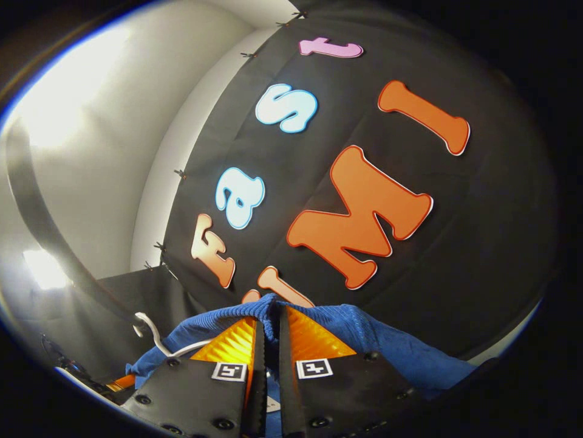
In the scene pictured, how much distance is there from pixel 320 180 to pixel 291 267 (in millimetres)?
321

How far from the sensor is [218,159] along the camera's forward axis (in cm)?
75.6

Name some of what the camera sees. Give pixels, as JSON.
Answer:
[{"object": "white hook", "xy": [156, 337]}, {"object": "rail", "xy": [42, 224]}]

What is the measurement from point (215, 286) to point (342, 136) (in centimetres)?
81.5

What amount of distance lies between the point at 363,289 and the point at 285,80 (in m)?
0.856

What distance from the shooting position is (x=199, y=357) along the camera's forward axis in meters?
0.066

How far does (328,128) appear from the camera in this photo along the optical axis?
0.511 metres

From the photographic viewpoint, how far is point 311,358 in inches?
2.91

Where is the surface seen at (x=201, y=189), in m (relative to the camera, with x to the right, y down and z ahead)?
(-0.410, -0.157, 0.814)

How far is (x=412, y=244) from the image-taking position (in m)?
0.442

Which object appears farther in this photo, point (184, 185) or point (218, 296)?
point (184, 185)

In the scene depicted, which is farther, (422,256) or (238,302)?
(238,302)

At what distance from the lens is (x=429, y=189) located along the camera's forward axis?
0.404 metres

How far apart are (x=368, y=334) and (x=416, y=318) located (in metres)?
0.564

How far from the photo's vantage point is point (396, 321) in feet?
1.619

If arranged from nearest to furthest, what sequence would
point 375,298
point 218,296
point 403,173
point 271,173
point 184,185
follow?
1. point 403,173
2. point 375,298
3. point 271,173
4. point 218,296
5. point 184,185

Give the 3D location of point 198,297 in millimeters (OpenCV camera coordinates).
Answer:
(-458, 450, 826)

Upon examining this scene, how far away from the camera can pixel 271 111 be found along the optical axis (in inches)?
23.94
